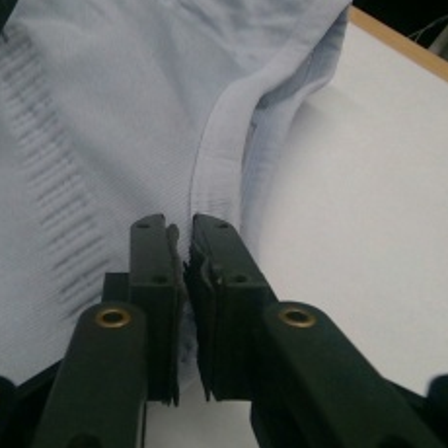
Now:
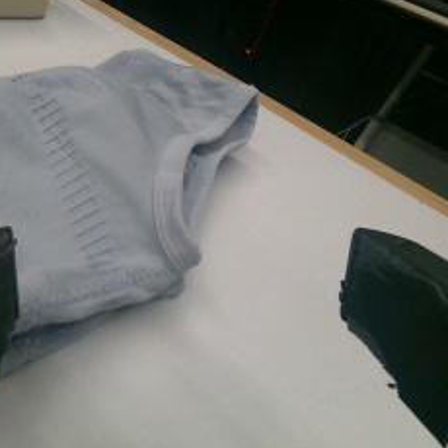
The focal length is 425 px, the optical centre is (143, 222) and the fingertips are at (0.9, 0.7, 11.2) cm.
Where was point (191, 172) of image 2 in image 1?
[249, 140]
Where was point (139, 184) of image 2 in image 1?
[167, 189]
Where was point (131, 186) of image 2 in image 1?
[155, 195]
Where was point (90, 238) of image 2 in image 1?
[84, 291]
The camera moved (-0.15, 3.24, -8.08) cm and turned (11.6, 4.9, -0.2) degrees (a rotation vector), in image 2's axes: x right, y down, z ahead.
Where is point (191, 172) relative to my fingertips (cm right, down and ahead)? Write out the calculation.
Same point in image 1: (249, 140)
Lens distortion: small
Corrected for the turn = (249, 140) rotated by (-11.6, -4.9, 0.2) degrees = (210, 228)
Parallax in y = 228 - 172 = 56 px
Pixels from centre = 228 - 222 = 6 px
Depth = (focal length · move down - pixels from centre · move ahead) / parallax = (425 · 3.24 - 6 · (-8.08)) / 56 = (1377 - (-48.48)) / 56 = 1425.48 / 56 = 25.5 cm
Right of the camera = (x - centre x) · depth / focal length = (191 - 143) · 25.5 / 425 = 2.9 cm
Down from the camera = (y - centre y) · depth / focal length = (172 - 222) · 25.5 / 425 = -3.0 cm
Offset = (right, down, depth) - fingertips = (2.9, -3.0, 25.5) - (0.9, 0.7, 11.2) = (2.0, -3.7, 14.3) cm
Between the fingers? no
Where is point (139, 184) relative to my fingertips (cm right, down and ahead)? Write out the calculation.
Same point in image 1: (167, 189)
Lens distortion: small
Corrected for the turn = (167, 189) rotated by (-11.6, -4.9, 0.2) degrees = (130, 275)
Parallax in y = 275 - 184 = 91 px
Pixels from centre = 275 - 222 = 53 px
Depth = (focal length · move down - pixels from centre · move ahead) / parallax = (425 · 3.24 - 53 · (-8.08)) / 91 = (1377 - (-428.24)) / 91 = 1805.24 / 91 = 19.8 cm
Right of the camera = (x - centre x) · depth / focal length = (139 - 143) · 19.8 / 425 = -0.2 cm
Down from the camera = (y - centre y) · depth / focal length = (184 - 222) · 19.8 / 425 = -1.8 cm
Offset = (right, down, depth) - fingertips = (-0.2, -1.8, 19.8) - (0.9, 0.7, 11.2) = (-1.1, -2.5, 8.6) cm
Between the fingers? no
